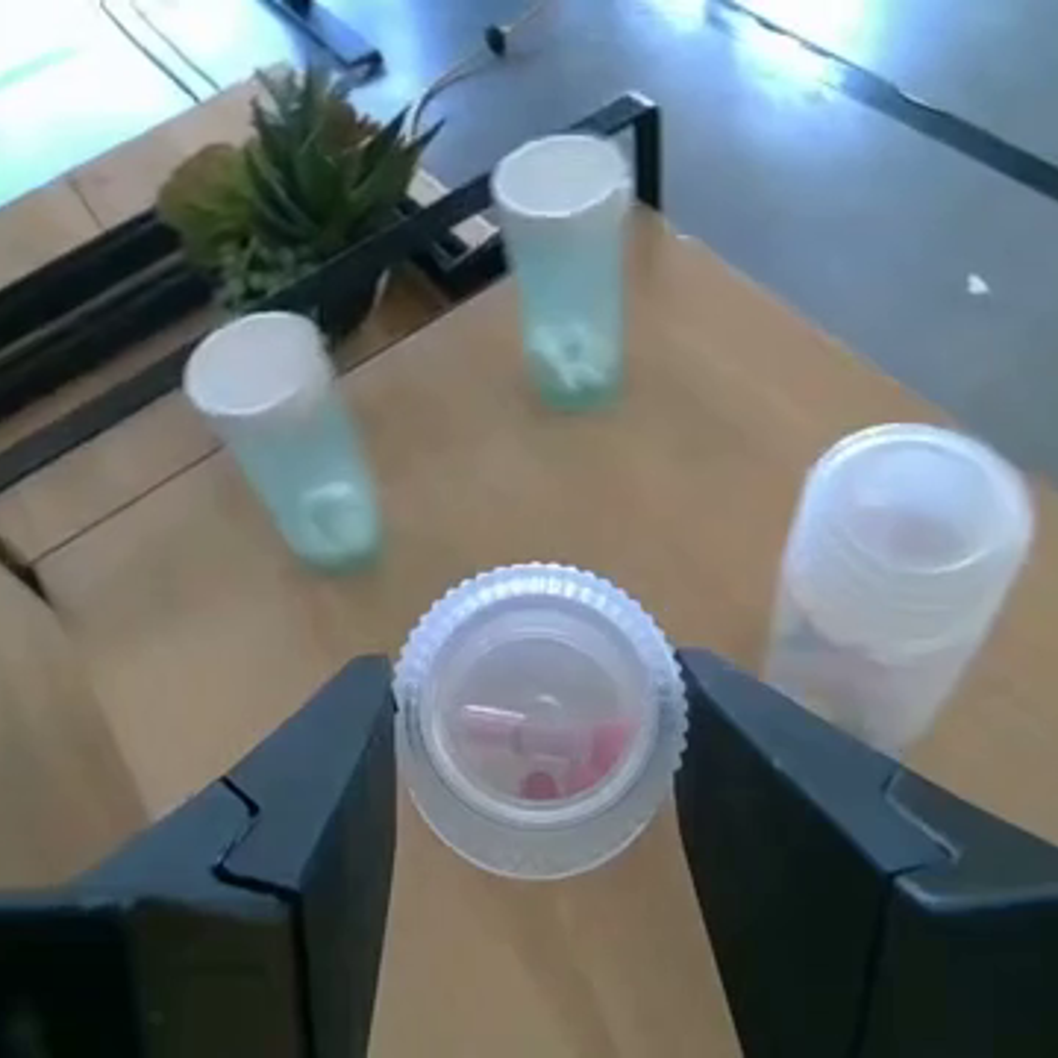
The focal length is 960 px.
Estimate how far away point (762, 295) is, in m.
0.248
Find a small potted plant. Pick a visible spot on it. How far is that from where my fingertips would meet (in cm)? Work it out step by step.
Where the fingertips would meet: at (542, 691), depth ≈ 10.9 cm
Small potted plant: at (298, 168), depth ≈ 39.9 cm
Forward = object depth - fingertip depth = 39.9 - 10.9 = 29.0 cm
Right of the fingertips ≈ -7.4 cm
Down from the fingertips ≈ -17.0 cm
Distance = √(forward² + right² + down²) = √(29.0² + (-7.4)² + (-17.0)²) = 34.4 cm
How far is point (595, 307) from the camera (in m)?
0.212
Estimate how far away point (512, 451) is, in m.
0.236
